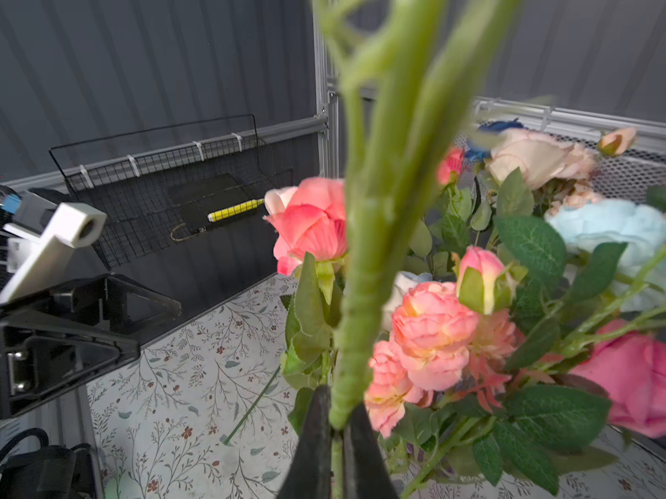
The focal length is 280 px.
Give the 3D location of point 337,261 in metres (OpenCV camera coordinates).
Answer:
(0.003, 0.008, 0.209)

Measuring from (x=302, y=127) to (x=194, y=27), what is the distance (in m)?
0.30

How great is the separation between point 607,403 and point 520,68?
0.48 meters

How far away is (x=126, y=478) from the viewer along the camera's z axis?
47.6 cm

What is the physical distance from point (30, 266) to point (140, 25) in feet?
1.50

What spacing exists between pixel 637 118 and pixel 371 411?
49.9 cm

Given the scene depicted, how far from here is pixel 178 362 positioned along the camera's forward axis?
2.081 feet

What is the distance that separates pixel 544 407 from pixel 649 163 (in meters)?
0.39

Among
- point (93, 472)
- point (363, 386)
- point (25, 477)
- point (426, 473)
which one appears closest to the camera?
point (363, 386)

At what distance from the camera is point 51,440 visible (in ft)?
1.72

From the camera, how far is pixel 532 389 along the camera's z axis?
0.16 meters

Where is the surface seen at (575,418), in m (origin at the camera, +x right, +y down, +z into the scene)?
(0.131, 0.086, 0.150)

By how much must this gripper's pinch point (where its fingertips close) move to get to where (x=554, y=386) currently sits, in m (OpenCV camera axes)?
(0.121, 0.022, 0.058)

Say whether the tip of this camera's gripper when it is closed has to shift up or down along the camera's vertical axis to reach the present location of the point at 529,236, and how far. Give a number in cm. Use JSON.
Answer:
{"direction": "up", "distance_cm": 5.5}

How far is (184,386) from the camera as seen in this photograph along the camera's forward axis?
1.947 ft

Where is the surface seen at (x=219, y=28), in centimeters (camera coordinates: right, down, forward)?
(-22.5, -41.2, 55.0)

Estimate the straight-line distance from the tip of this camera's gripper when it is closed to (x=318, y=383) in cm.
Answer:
15.1

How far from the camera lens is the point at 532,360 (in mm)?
157

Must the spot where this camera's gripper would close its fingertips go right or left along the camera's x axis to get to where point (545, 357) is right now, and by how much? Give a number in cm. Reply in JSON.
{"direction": "right", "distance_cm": 12.0}

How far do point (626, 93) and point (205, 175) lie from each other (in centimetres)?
73.2

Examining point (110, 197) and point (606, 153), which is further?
point (110, 197)

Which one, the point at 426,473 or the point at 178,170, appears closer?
the point at 426,473

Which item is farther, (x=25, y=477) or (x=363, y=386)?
(x=25, y=477)

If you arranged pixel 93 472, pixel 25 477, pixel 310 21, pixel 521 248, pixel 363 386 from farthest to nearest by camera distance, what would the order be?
pixel 310 21 > pixel 93 472 > pixel 25 477 > pixel 521 248 > pixel 363 386

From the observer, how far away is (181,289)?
737mm

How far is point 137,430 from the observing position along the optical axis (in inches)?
20.93

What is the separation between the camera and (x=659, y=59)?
13.04 inches
